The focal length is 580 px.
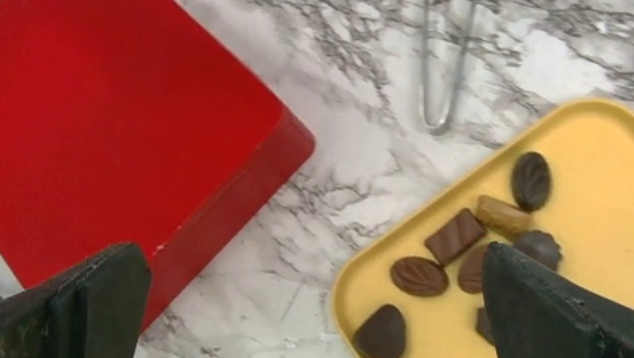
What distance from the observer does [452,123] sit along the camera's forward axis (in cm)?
38.2

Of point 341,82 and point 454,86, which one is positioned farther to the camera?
point 341,82

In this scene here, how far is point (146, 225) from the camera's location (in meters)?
0.354

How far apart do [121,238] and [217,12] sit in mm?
200

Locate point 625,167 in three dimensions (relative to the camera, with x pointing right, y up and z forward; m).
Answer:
(0.184, 0.007, 0.341)

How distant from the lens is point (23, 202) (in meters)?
0.386

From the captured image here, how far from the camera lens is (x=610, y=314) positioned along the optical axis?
0.094 metres

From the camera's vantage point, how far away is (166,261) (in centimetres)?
36.1

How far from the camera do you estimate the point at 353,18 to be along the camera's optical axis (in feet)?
1.385

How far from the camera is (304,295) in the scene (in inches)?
15.09

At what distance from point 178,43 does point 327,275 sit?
0.590 feet

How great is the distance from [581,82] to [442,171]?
10.4 cm

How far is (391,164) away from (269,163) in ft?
0.268

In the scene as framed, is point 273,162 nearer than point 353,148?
Yes

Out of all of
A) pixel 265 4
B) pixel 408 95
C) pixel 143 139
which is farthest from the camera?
pixel 265 4

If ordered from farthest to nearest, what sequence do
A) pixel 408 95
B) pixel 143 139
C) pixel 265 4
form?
pixel 265 4, pixel 408 95, pixel 143 139

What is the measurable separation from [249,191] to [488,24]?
19.6 centimetres

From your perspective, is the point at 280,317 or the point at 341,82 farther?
the point at 341,82

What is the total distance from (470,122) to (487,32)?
0.212 feet

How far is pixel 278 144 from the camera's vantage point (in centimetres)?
36.2

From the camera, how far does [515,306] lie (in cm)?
12.0

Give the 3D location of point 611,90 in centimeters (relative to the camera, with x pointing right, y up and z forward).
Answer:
(18.5, 5.6, 35.7)

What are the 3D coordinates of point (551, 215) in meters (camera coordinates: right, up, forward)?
(0.142, -0.022, 0.347)
